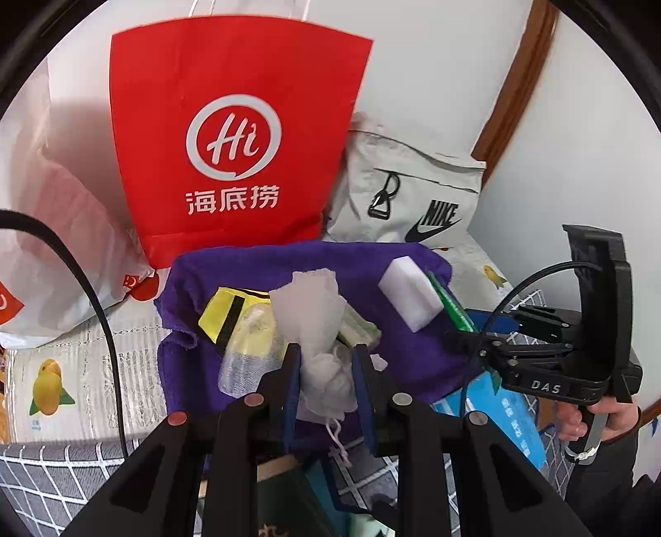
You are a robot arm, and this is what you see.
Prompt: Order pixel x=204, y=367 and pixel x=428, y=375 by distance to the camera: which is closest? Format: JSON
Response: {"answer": "pixel x=204, y=367"}

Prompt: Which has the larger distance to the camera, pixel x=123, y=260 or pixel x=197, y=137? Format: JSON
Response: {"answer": "pixel x=123, y=260"}

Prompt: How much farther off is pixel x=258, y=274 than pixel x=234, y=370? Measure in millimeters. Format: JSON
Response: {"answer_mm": 91}

